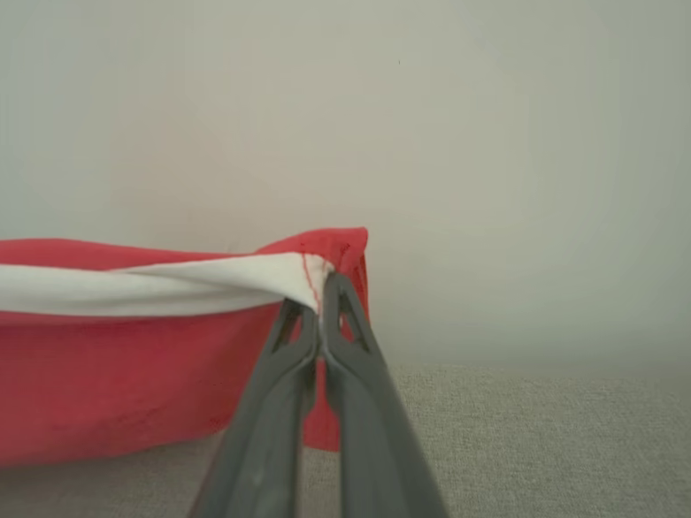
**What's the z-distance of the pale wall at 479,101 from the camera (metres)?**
Maybe 0.327 metres.

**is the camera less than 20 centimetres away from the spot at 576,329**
no

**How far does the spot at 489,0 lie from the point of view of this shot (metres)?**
Estimated at 0.297 metres.

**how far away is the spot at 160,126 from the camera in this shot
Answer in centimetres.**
36.4 centimetres from the camera.

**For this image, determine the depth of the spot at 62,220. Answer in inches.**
It's 16.5 inches away.

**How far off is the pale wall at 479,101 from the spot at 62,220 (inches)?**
Somewhere around 15.7 inches.

